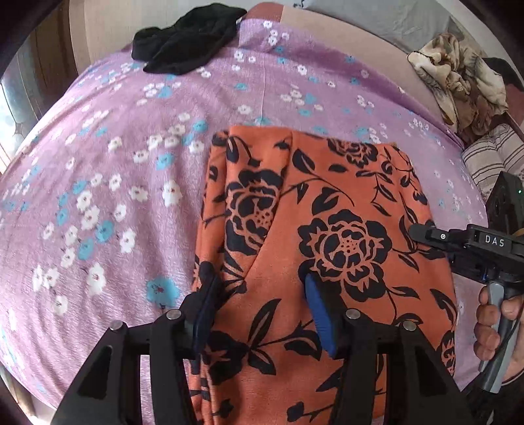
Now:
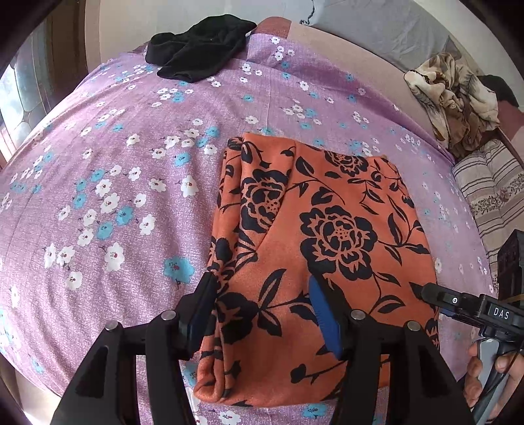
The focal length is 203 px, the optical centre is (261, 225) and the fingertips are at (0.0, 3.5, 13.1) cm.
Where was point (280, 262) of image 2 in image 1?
[273, 290]
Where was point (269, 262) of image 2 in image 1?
[260, 292]
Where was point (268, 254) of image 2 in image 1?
[259, 282]
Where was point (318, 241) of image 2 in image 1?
[317, 262]
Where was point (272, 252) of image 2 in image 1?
[263, 280]
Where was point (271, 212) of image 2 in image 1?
[261, 228]
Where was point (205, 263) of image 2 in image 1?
[190, 284]
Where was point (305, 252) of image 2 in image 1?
[303, 275]
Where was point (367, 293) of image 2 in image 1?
[379, 314]
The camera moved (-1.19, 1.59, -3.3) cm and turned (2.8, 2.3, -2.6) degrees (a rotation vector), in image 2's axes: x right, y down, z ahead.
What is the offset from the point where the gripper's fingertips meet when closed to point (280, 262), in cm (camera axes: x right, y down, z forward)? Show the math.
Same point in image 1: (273, 290)
Lens distortion: small
Without the rotation = (273, 290) rotated by (-2.8, -2.3, 2.6) degrees = (262, 301)
Disparity in y = 301 - 262 = 39 px
Pixels from centre = 301 - 225 = 76 px
Depth = (focal length * move down - pixels from centre * move ahead) / disparity = (203 * 1.59 - 76 * (-3.3)) / 39 = (322.77 - (-250.8)) / 39 = 573.57 / 39 = 14.7 cm
Right of the camera = (x - centre x) * depth / focal length = (280 - 261) * 14.7 / 203 = 1.4 cm
Down from the camera = (y - centre y) * depth / focal length = (262 - 225) * 14.7 / 203 = 2.7 cm
Offset = (right, down, depth) - fingertips = (1.4, 2.7, 14.7) - (0.0, 3.5, 13.1) = (1.4, -0.8, 1.6) cm
Between the fingers? no
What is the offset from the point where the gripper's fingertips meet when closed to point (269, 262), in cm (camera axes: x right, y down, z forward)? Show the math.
Same point in image 1: (260, 292)
Lens distortion: small
Without the rotation = (260, 292) rotated by (-2.8, -2.3, 2.6) degrees = (248, 303)
Disparity in y = 303 - 262 = 41 px
Pixels from centre = 303 - 225 = 78 px
Depth = (focal length * move down - pixels from centre * move ahead) / disparity = (203 * 1.59 - 78 * (-3.3)) / 41 = (322.77 - (-257.4)) / 41 = 580.17 / 41 = 14.2 cm
Right of the camera = (x - centre x) * depth / focal length = (269 - 261) * 14.2 / 203 = 0.6 cm
Down from the camera = (y - centre y) * depth / focal length = (262 - 225) * 14.2 / 203 = 2.6 cm
Offset = (right, down, depth) - fingertips = (0.6, 2.6, 14.2) - (0.0, 3.5, 13.1) = (0.6, -0.9, 1.1) cm
Between the fingers? maybe
